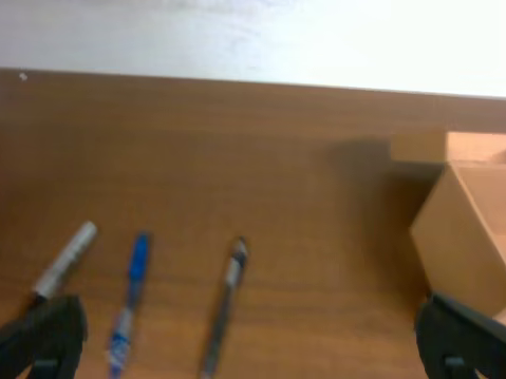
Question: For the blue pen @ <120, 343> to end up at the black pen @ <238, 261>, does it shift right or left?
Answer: right

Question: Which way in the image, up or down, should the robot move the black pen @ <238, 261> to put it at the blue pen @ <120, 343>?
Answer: down

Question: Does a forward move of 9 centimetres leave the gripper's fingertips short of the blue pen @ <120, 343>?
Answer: Yes.

